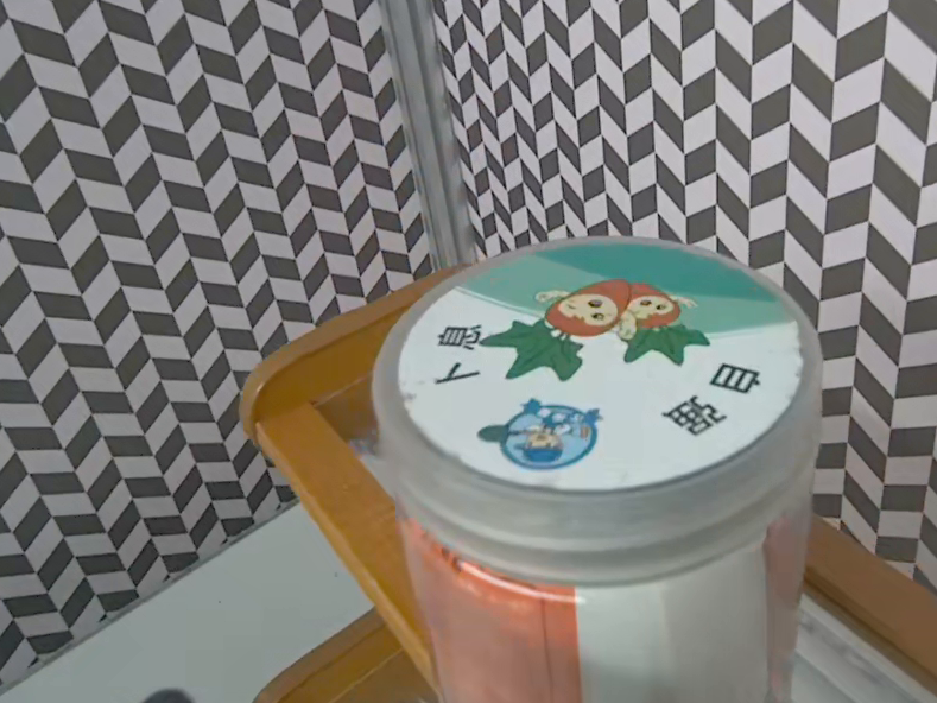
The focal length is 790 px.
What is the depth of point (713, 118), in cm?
46.9
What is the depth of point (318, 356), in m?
0.29
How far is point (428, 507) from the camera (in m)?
0.13
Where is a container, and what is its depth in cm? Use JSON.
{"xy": [597, 406], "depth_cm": 13.7}
